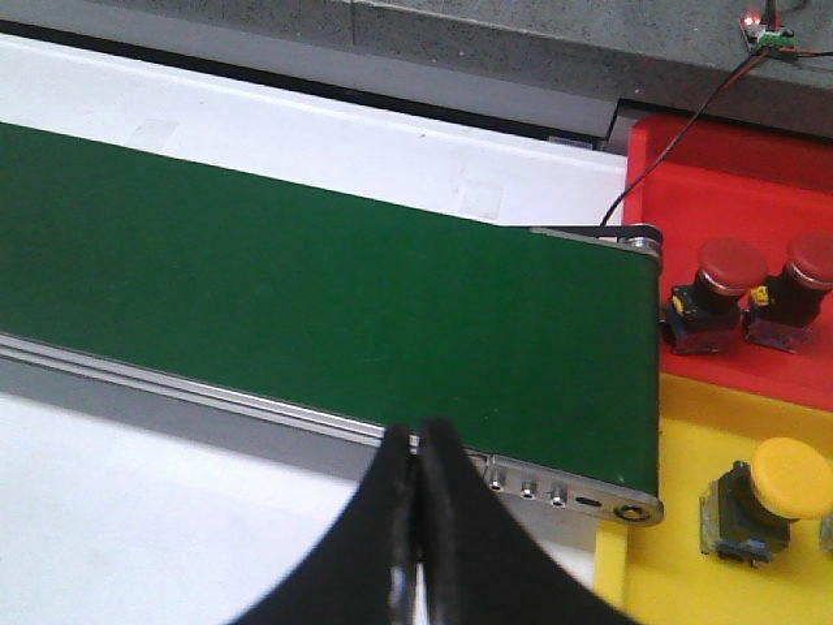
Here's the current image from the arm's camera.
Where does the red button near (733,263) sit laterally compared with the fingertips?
With respect to the gripper tips, the lateral displacement of the red button near (733,263) is 17.5 centimeters to the right.
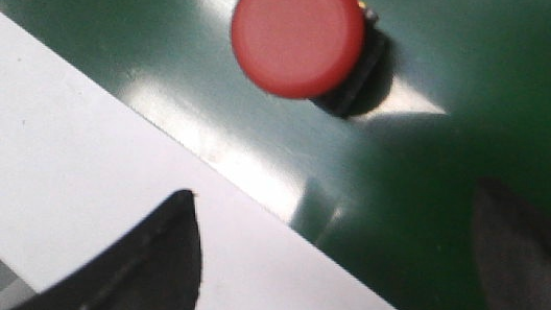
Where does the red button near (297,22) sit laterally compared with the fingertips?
With respect to the gripper tips, the lateral displacement of the red button near (297,22) is 1.2 centimeters to the left.
